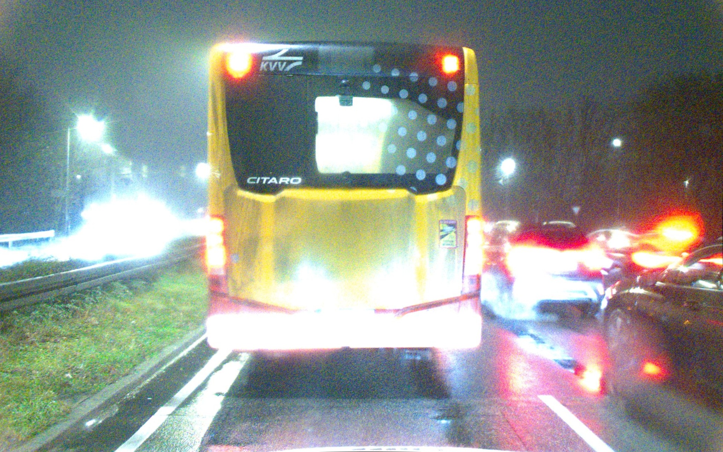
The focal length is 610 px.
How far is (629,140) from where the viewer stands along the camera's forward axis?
125 ft

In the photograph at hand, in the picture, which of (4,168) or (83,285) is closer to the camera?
(83,285)

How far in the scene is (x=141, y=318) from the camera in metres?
8.54

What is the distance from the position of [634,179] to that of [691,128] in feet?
13.5

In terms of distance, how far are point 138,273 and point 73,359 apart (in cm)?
526

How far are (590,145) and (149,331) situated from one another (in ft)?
115

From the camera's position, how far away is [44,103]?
36.2 m

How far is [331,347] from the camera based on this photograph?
17.4 feet

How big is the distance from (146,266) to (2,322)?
5.13 metres

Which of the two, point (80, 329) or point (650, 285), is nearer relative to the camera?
point (650, 285)

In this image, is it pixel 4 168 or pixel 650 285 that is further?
pixel 4 168

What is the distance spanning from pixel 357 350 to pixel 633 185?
126ft

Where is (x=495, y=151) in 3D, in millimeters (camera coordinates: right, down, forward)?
(1162, -609, 5501)

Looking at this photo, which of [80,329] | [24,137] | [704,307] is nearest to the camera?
[704,307]

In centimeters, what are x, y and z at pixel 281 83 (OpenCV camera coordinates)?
(-76, -116, 533)

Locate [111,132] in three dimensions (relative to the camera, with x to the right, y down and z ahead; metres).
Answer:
(-27.26, -9.11, 64.66)

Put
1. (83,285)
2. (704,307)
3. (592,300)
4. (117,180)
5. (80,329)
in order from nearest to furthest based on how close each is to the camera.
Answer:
1. (704,307)
2. (80,329)
3. (83,285)
4. (592,300)
5. (117,180)

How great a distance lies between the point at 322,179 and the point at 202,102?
1231 millimetres

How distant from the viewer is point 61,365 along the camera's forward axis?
5.70 meters

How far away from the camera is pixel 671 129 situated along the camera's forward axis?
36.5 meters

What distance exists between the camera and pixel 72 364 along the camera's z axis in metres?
5.78

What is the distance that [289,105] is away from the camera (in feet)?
17.5

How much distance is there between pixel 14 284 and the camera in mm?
6654
